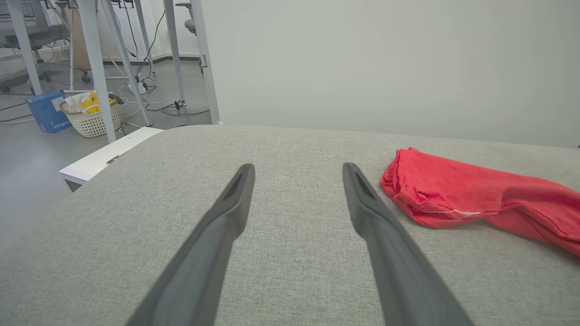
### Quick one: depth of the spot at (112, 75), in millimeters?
2325 mm

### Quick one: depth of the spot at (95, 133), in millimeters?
1204 mm

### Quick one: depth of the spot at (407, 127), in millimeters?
664 mm

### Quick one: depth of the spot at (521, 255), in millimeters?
210 mm

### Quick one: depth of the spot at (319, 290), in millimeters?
188 mm

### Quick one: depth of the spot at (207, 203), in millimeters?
270 mm

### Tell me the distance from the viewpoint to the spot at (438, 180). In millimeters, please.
264 mm

